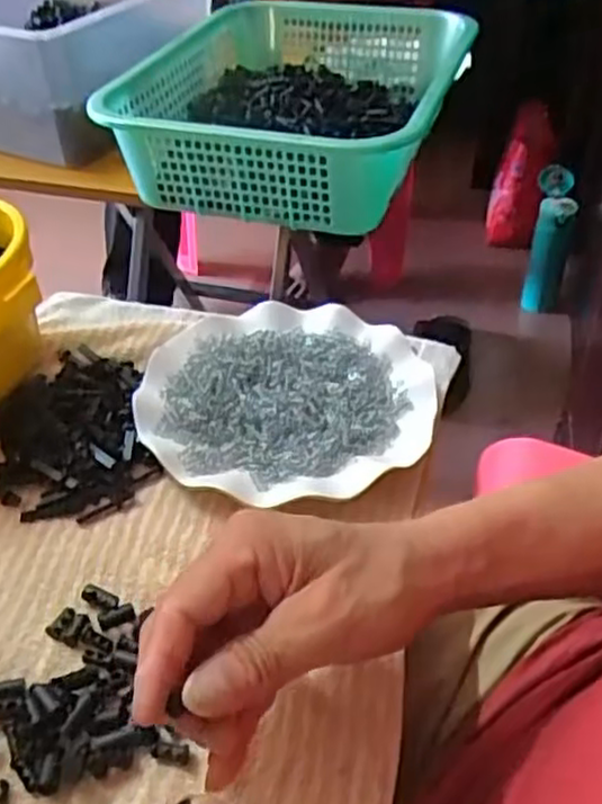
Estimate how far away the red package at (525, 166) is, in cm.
161.7
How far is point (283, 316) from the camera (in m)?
0.482
